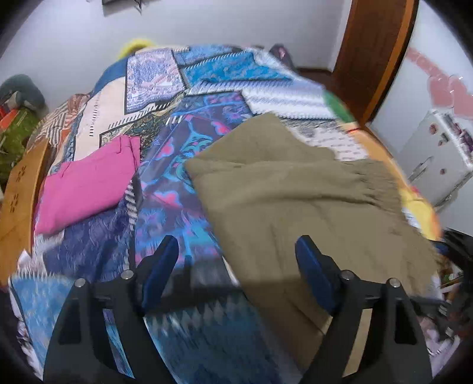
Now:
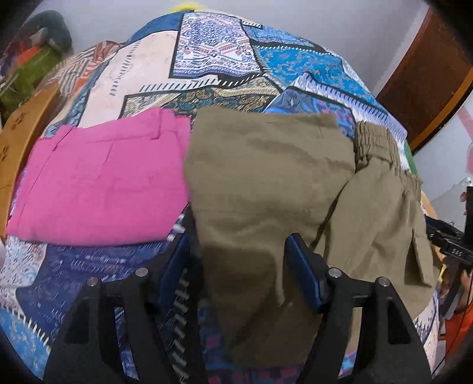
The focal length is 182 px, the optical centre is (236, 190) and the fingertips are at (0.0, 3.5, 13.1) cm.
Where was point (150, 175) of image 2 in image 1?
[118, 171]
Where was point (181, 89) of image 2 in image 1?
[134, 119]
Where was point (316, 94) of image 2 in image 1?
[206, 93]
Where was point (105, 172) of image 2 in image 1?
[95, 178]
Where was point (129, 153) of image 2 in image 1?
[106, 164]
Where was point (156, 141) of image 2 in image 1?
[119, 154]
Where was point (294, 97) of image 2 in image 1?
[187, 102]
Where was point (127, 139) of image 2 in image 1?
[104, 158]
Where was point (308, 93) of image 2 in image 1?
[199, 95]
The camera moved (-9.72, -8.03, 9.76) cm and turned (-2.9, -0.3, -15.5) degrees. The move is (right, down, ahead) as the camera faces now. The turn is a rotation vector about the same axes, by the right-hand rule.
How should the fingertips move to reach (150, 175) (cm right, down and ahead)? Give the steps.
In image 1: (118, 171)
Lens distortion: too large to triangulate
Estimated depth ~ 14.8 cm
Right of the camera ~ -7.6 cm
Down from the camera ~ -1.4 cm
Offset = (right, down, depth) - fingertips = (-7.6, -1.4, 14.8) - (0.0, 3.5, 13.1) = (-7.6, -4.9, 1.7) cm
Between the fingers? no
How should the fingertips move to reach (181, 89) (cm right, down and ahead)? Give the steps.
In image 1: (134, 119)
Lens distortion: too large to triangulate
Estimated depth ~ 24.8 cm
Right of the camera ~ -8.7 cm
Down from the camera ~ -16.2 cm
Offset = (right, down, depth) - fingertips = (-8.7, -16.2, 24.8) - (0.0, 3.5, 13.1) = (-8.7, -19.7, 11.7) cm
Between the fingers? no
